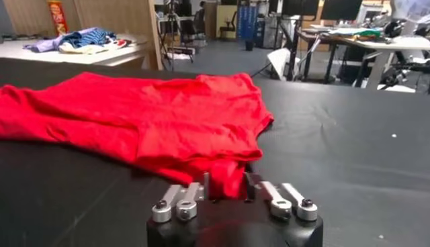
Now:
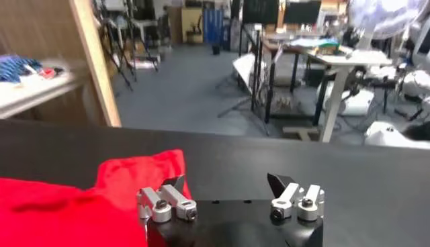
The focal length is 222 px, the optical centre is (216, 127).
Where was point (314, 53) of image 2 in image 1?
[353, 39]
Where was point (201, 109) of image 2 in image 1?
hidden
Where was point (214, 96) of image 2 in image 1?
hidden
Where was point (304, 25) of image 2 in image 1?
[342, 20]
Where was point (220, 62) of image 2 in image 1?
[253, 57]
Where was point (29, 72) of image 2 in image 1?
[109, 41]
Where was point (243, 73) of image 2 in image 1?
[277, 64]
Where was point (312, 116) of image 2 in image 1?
hidden
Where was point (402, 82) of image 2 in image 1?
out of view
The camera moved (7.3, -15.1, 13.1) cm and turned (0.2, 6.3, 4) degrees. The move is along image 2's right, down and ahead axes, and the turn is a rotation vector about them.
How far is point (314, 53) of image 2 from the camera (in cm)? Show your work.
Match in image 1: (353, 39)
Lens distortion: small
Without the rotation = (353, 39) rotated by (-0.2, -6.3, -4) degrees = (315, 37)
Parallax in y = 37 - 53 = -16 px
Pixels from centre = 37 - 127 = -90 px
Depth = (focal length · move down - pixels from centre · move ahead) / parallax = (222 · (-15.1) - (-90) · 13.1) / (-16) = (-3352.2 - (-1179)) / (-16) = -2173.2 / (-16) = 135.8 cm
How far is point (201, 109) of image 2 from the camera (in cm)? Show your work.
Match in image 1: hidden, so can't triangulate
Depth ≈ 256.9 cm
